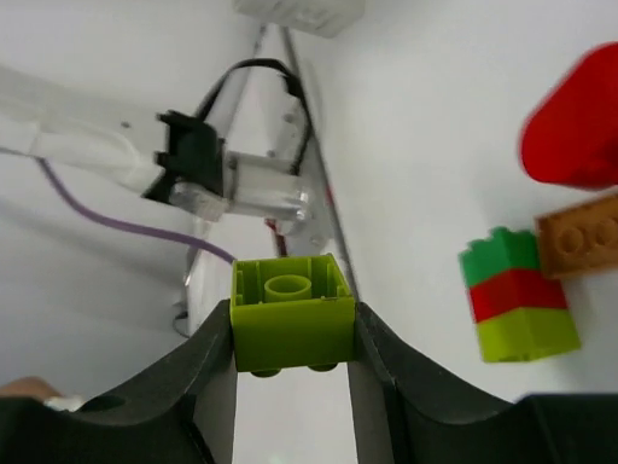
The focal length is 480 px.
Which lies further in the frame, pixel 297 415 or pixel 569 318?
pixel 297 415

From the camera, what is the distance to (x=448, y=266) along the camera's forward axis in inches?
11.96

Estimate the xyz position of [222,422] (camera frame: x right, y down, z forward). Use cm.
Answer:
(-1.9, 4.1, 10.2)

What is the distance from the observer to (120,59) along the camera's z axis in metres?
0.740

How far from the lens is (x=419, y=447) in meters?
0.058

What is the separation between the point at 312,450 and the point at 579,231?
1.056ft

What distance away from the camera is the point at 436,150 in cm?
32.7

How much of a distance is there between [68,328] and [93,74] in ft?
2.646

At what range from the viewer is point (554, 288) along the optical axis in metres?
0.226

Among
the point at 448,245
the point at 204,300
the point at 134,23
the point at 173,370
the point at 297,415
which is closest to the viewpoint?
the point at 173,370

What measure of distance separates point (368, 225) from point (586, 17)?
211 millimetres

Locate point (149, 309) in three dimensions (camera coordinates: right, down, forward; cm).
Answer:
(-45.3, 22.1, 133.3)

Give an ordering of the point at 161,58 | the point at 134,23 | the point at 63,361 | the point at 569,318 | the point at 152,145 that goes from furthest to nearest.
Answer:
the point at 63,361
the point at 161,58
the point at 134,23
the point at 152,145
the point at 569,318

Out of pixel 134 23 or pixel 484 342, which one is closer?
pixel 484 342

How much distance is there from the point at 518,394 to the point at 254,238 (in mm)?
466

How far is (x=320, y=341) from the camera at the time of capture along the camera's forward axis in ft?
0.427

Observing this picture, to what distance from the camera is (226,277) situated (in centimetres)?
78.1

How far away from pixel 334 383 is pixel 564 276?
0.794ft

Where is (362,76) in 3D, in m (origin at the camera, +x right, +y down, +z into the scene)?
(0.049, -0.141, 0.437)

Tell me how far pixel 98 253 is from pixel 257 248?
0.659 metres

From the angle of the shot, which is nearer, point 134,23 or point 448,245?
point 448,245

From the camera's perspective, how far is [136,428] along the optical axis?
0.051m

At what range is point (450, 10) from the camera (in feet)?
1.081
